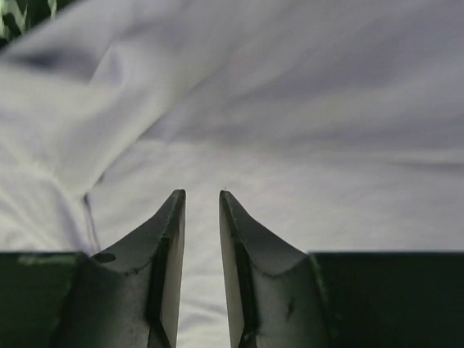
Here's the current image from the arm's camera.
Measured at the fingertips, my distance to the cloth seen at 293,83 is seven centimetres.
